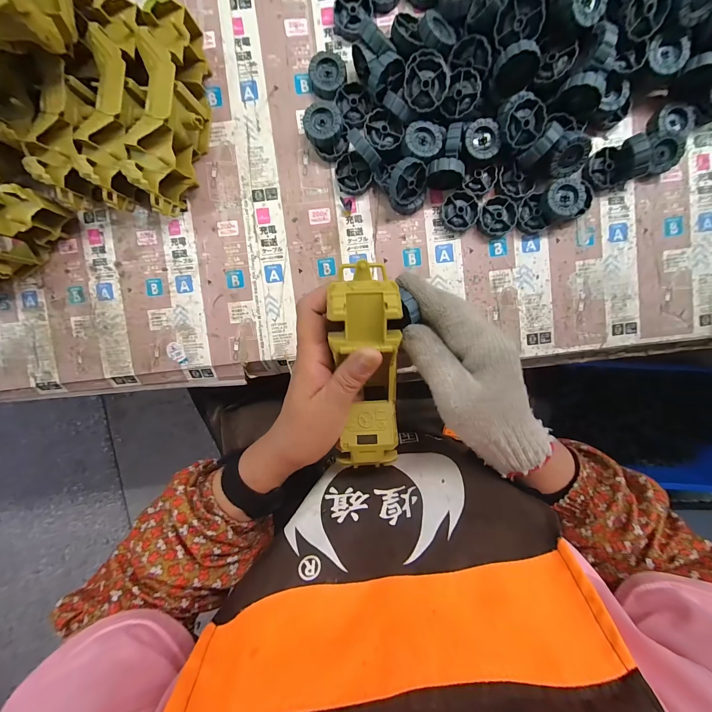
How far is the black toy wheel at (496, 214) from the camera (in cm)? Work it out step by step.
Edge pixels: (497, 195), (496, 238)
Physical size: about 4.6 cm
Size in the image = sqrt((497 - 496)^2 + (238 - 195)^2) = 43 px
Focal length: about 310 px
Depth = focal length * physical size / size in the image = 310 * 4.6 / 43 = 33.2 cm
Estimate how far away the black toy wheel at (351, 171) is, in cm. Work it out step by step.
Edge pixels: (353, 150), (353, 197)
Physical size: about 5.0 cm
Size in the image = 197 - 150 = 47 px
Depth = focal length * physical size / size in the image = 310 * 5.0 / 47 = 33.0 cm
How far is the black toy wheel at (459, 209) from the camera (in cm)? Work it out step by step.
Edge pixels: (459, 190), (459, 233)
Physical size: about 4.6 cm
Size in the image = 233 - 190 = 43 px
Depth = focal length * physical size / size in the image = 310 * 4.6 / 43 = 33.2 cm
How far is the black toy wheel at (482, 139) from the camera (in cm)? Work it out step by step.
Edge pixels: (482, 118), (482, 160)
Physical size: about 4.3 cm
Size in the image = 160 - 118 = 42 px
Depth = focal length * physical size / size in the image = 310 * 4.3 / 42 = 31.7 cm
